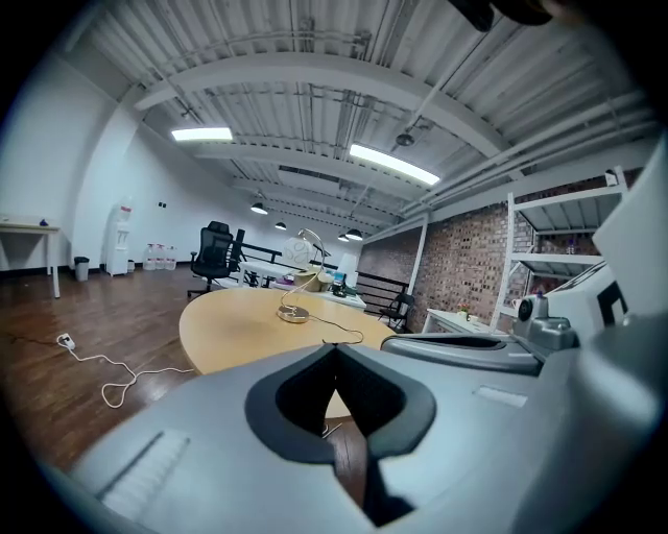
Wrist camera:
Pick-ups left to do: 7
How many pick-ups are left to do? There are 7 pick-ups left to do.
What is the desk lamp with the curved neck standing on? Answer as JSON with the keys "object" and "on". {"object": "desk lamp", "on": "round-edged wooden-coloured table"}
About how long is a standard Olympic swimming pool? A standard Olympic swimming pool is 50 metres long.
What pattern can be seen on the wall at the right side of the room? The wall on the right has a pattern of reddish-brown bricks.
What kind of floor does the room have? The room has a dark brown floor that looks like wood.
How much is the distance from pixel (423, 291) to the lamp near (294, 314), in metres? ~2.86 m
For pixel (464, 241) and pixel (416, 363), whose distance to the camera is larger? Pixel (464, 241)
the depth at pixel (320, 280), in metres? ~1.29 m
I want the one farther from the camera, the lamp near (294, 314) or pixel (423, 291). Pixel (423, 291)
